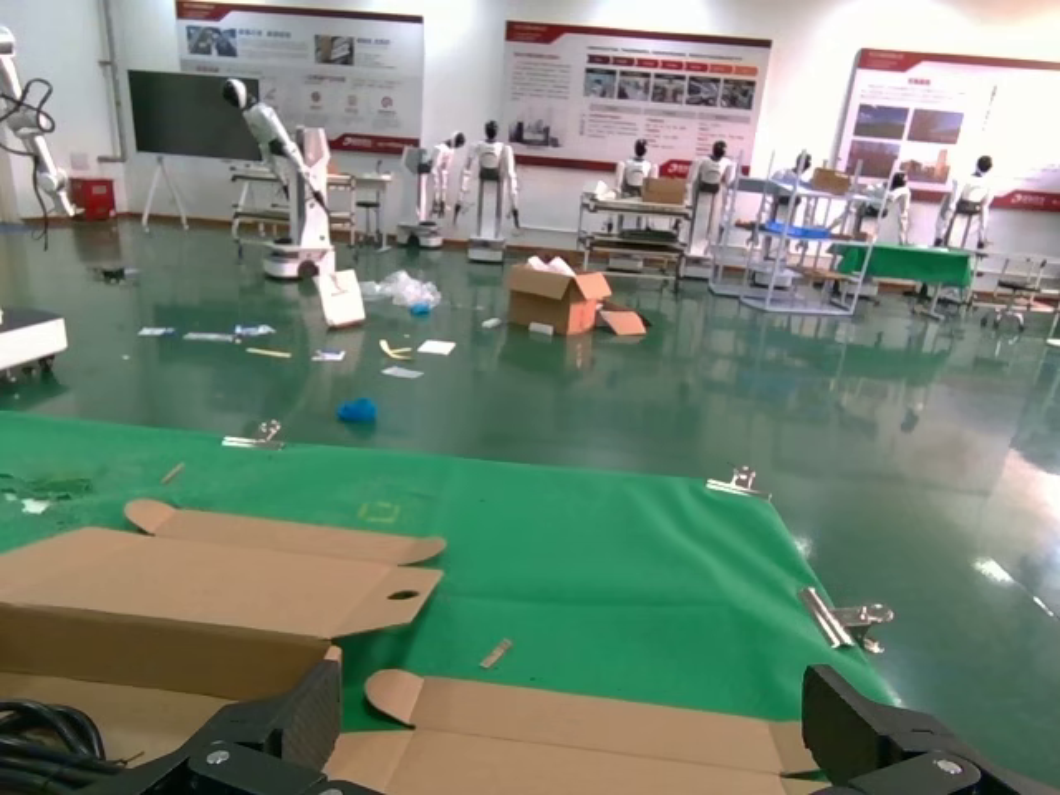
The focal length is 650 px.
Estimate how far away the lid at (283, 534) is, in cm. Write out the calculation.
Real size ≈ 29.8 cm
Edge pixels: (126, 514), (436, 554)
Apparent size = √((436 - 126)² + (554 - 514)²) = 313 px
Depth = focal length × real size / apparent size = 650 × 29.8 / 313 = 61.9 cm
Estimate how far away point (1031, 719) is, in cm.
148.5
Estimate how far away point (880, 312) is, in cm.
569.6
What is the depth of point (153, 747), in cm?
38.3
